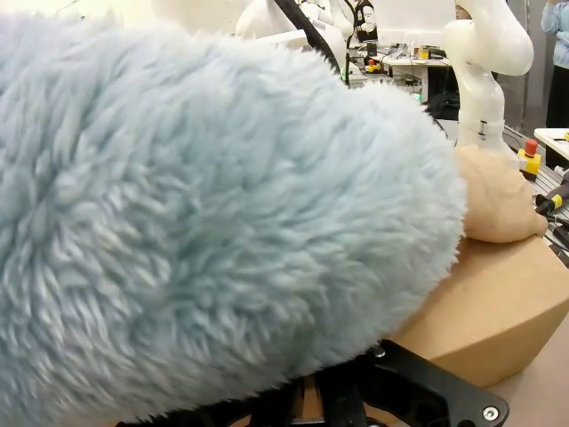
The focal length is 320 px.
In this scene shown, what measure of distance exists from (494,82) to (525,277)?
0.60 metres

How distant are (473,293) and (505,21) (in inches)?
21.87

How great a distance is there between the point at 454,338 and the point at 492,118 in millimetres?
623

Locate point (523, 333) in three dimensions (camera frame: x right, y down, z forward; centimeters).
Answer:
(14.8, 7.1, 15.1)

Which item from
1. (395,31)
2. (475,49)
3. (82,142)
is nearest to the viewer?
(82,142)

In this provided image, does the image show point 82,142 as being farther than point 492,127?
No

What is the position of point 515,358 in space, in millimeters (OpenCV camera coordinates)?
(168, 102, 174)

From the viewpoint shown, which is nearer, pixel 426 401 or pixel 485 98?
pixel 426 401

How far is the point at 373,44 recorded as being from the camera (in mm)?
2209

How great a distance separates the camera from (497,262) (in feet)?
0.59

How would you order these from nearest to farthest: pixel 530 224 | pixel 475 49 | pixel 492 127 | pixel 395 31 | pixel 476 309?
pixel 476 309 < pixel 530 224 < pixel 475 49 < pixel 492 127 < pixel 395 31

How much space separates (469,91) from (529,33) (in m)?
2.95

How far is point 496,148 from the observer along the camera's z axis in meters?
0.61

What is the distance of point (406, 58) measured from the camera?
1.94 metres

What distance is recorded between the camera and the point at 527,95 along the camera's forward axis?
2.51m

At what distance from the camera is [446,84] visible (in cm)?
193.5

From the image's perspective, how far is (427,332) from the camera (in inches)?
5.99

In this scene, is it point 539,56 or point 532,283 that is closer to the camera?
point 532,283

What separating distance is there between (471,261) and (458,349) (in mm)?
69

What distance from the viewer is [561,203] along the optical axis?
1.786 ft

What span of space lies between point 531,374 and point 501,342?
0.372 ft

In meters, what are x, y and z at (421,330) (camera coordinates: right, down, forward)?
(0.074, 0.060, 0.154)

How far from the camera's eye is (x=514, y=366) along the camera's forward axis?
0.19 m
